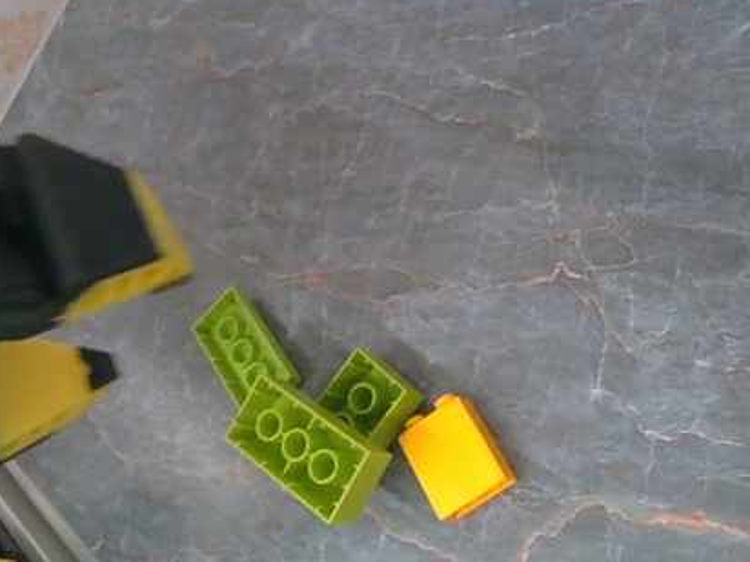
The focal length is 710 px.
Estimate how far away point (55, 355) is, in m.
0.300
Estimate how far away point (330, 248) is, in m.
0.353
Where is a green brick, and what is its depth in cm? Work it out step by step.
Pixel: (328, 466)
Edge pixels: (281, 484), (330, 414)
Apparent size = √((330 − 281)² + (484 − 414)²) = 85 px
True size ≈ 3.5 cm
Depth = focal length × true size ÷ apparent size = 710 × 3.5 ÷ 85 = 29.2 cm
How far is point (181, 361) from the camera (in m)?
0.382
